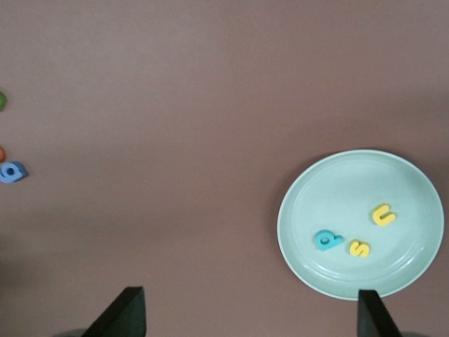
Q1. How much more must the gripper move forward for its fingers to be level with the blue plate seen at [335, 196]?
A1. Still 281 millimetres.

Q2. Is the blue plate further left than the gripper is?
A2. No.

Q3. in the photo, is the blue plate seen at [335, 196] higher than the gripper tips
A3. Yes.

